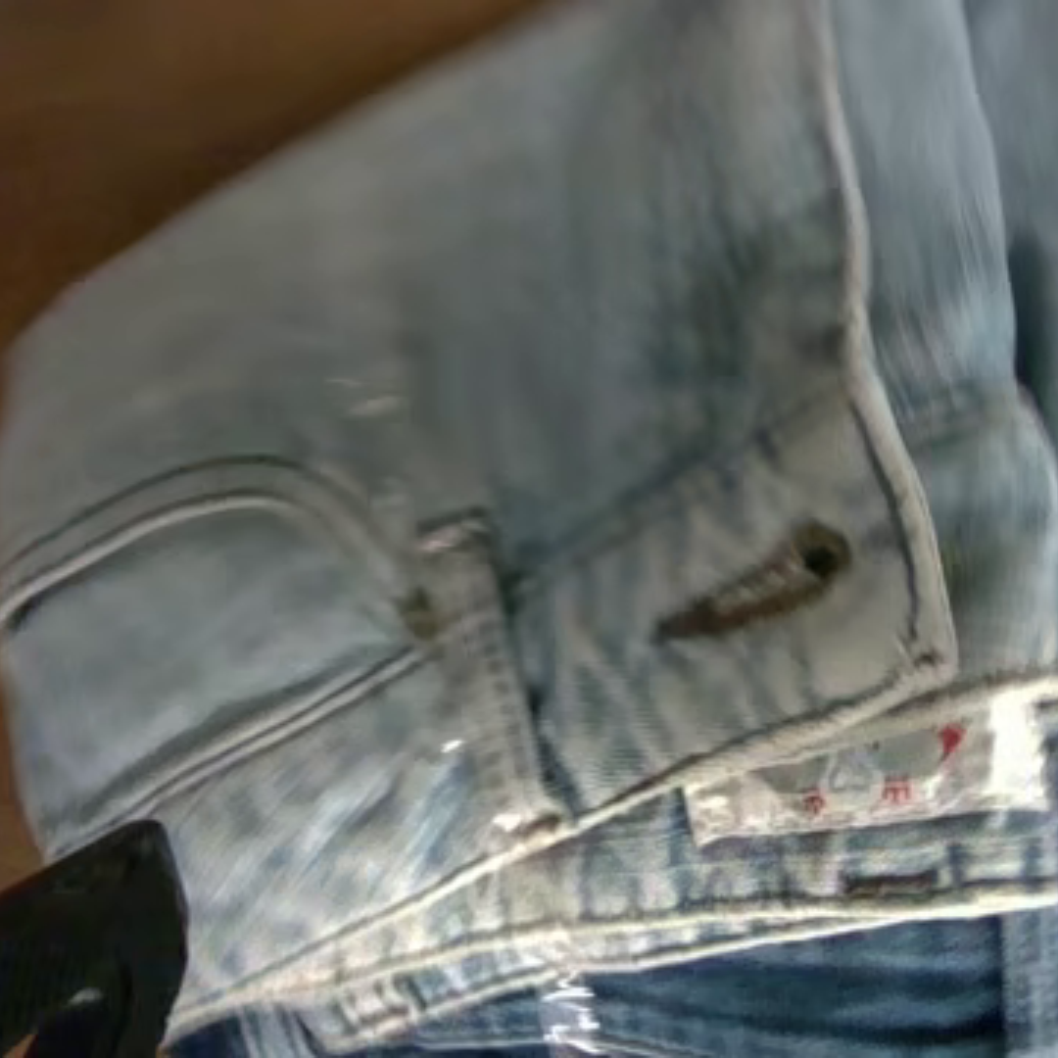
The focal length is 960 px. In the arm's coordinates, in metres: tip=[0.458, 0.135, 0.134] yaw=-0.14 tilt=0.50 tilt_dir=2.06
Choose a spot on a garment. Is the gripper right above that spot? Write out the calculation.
Garment: at (274, 645)
Spot straight below the gripper: (829, 639)
Offset right in the picture ≈ -0.092 m
Offset up in the picture ≈ 0.007 m
Picture right, in the arm's axes = (cos(yaw), sin(yaw)) = (cos(-0.14), sin(-0.14)) = (0.990, -0.140)
Picture up, in the arm's axes = (-sin(yaw), cos(yaw)) = (0.140, 0.990)
Move = offset right · picture right + offset up · picture up = -0.092 · (0.990, -0.140) + 0.007 · (0.140, 0.990) = (-0.090, 0.020) m
New position = tip + move = (0.458, 0.135) + (-0.090, 0.020) = (0.368, 0.155) m
Distance to move = √((-0.090)² + 0.020²) = 0.092 m
Lined up (within 0.02 m)? 0.092 ≥ 0.02, so no
